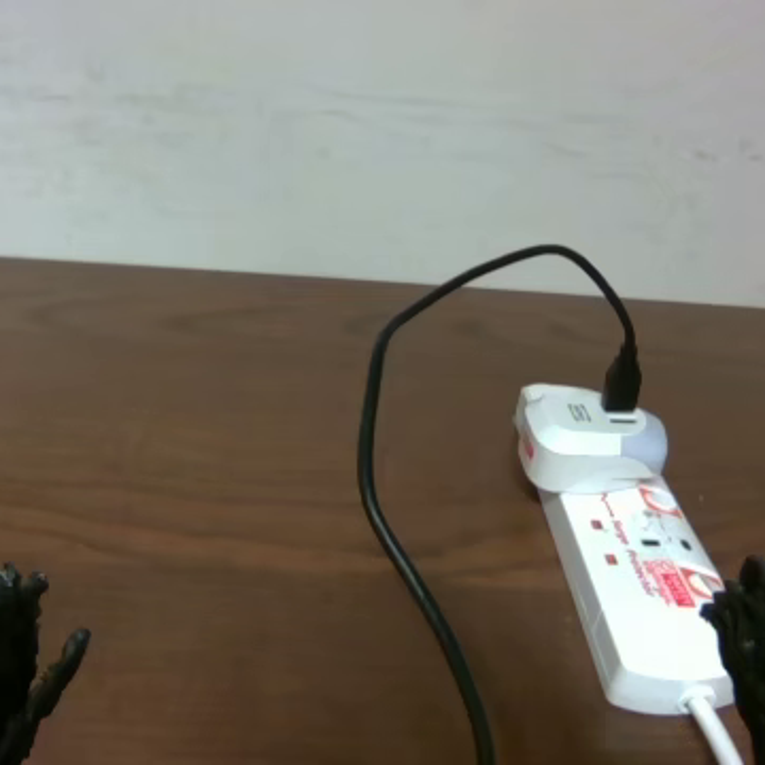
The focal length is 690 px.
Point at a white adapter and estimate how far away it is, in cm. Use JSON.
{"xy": [638, 566], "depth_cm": 30.3}
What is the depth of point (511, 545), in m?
0.346
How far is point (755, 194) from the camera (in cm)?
58.1
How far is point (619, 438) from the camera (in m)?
0.333
